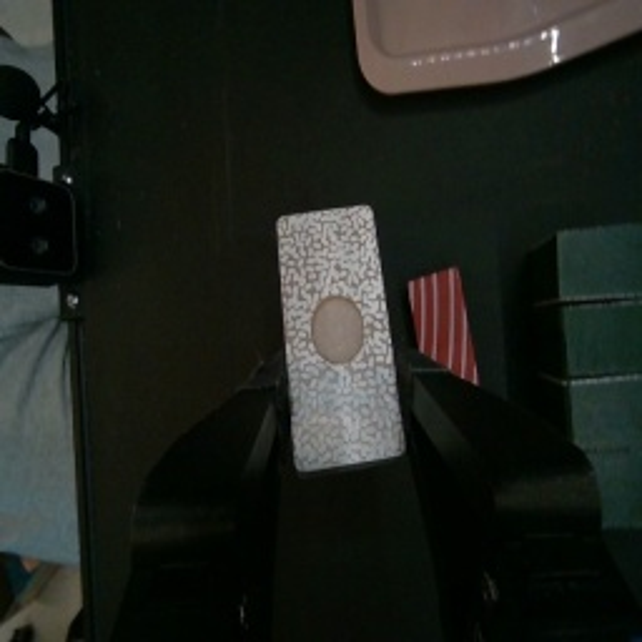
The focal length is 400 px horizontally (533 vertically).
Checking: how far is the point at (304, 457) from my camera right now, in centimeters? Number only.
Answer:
11.6
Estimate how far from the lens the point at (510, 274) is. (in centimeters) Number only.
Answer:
19.3
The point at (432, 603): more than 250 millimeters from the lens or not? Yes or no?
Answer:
No.
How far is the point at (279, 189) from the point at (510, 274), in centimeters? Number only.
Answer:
12.5
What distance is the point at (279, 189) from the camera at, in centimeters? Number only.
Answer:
21.9
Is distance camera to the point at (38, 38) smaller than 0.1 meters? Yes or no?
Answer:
No.
